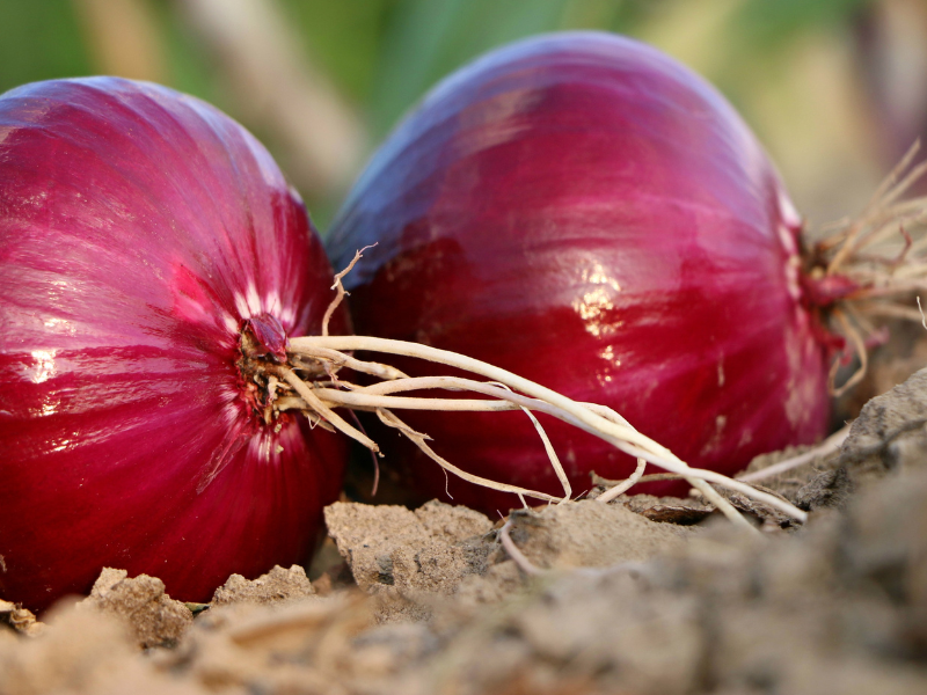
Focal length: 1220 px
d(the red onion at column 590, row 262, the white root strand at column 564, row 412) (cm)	3.2
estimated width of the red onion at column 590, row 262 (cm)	7.7
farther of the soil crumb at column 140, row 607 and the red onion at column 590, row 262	red onion
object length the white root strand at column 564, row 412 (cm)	7.0
